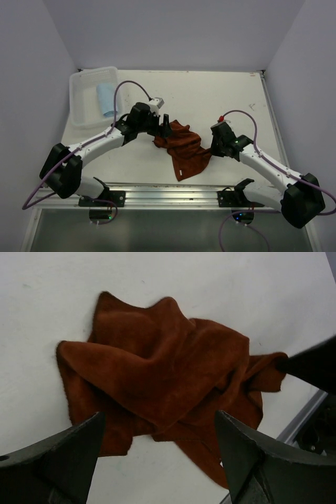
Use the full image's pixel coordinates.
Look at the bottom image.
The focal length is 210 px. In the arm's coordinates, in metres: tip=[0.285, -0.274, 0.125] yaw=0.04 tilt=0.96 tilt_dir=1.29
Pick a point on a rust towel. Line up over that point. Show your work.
Rust towel: at (163, 370)
Going straight down, the gripper lands at: (131, 405)
Error right in the image ≈ 0.036 m
Error up in the image ≈ 0.040 m
Image right, in the arm's axes = (cos(yaw), sin(yaw)) = (cos(0.04), sin(0.04)) = (0.999, 0.040)
Image up, in the arm's axes = (-sin(yaw), cos(yaw)) = (-0.040, 0.999)
Move = error right × image right + error up × image up = 0.036 × (0.999, 0.040) + 0.040 × (-0.040, 0.999) = (0.034, 0.041) m
New position = tip + move = (0.285, -0.274) + (0.034, 0.041) = (0.319, -0.233) m
Distance to move = √(0.034² + 0.041²) = 0.053 m
Lined up before moving (within 0.02 m)? 0.053 ≥ 0.02, so no
